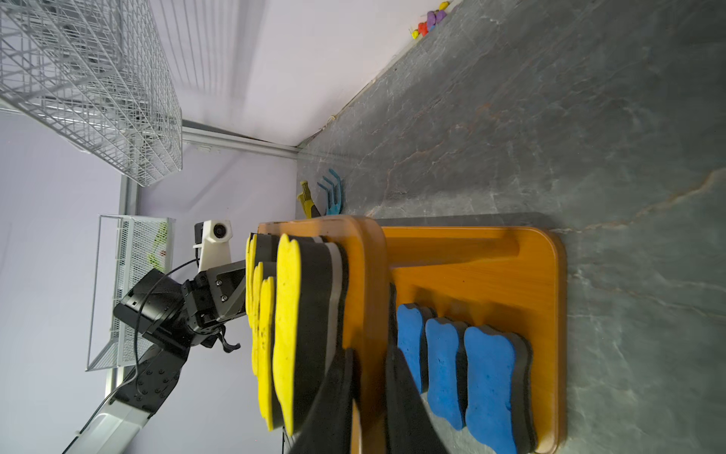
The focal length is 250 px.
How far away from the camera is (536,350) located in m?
0.161

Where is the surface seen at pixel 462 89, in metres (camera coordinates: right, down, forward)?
(0.090, -0.112, 0.234)

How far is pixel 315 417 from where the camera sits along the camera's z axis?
0.065 metres

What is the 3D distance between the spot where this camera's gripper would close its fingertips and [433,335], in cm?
12.7

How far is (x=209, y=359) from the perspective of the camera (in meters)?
0.661

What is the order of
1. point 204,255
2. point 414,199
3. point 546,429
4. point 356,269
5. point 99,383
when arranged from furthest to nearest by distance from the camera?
1. point 99,383
2. point 204,255
3. point 414,199
4. point 546,429
5. point 356,269

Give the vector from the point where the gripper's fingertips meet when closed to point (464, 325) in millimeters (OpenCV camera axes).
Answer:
(76, 25, 101)

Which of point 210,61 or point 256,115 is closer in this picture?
point 210,61

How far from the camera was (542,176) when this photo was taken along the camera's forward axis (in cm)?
17.3

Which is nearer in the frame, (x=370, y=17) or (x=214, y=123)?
(x=370, y=17)

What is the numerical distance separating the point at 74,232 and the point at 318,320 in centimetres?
75.5

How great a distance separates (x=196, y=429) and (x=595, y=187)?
90.2cm

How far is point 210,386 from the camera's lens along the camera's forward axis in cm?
65.9

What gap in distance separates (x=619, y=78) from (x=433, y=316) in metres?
0.190

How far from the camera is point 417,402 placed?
69 mm

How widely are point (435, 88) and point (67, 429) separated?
2.944 feet

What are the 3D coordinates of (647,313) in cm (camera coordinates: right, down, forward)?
(14.3, 4.4, 12.8)

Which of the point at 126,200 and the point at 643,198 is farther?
the point at 126,200

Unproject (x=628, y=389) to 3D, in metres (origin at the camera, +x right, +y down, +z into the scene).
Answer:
(0.138, 0.082, 0.133)

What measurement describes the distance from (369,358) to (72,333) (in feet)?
2.557

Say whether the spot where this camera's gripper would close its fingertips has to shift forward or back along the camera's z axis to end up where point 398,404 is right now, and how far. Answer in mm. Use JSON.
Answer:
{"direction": "back", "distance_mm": 26}

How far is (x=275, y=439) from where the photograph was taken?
2.389 ft

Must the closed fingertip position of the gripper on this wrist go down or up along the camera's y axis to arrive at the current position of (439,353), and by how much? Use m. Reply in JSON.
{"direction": "down", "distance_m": 0.045}

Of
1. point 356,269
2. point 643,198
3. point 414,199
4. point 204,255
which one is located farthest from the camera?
point 204,255

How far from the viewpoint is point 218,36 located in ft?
1.186

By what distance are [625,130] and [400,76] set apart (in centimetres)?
23.9

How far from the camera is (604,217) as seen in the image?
0.472 ft
